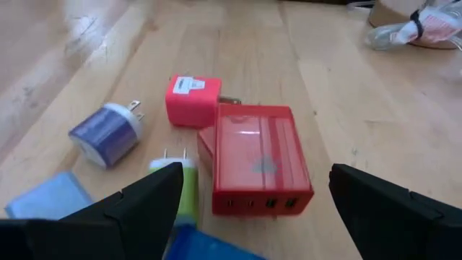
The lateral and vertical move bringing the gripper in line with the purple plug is 9.2 cm to the left and 0.1 cm up.
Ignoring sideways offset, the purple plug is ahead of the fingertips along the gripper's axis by 4.5 cm.
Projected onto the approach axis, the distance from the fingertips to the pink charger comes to 7.5 cm.
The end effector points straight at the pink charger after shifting 4.0 cm to the left and 1.5 cm up.
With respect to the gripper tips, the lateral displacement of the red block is 0.3 cm to the right.
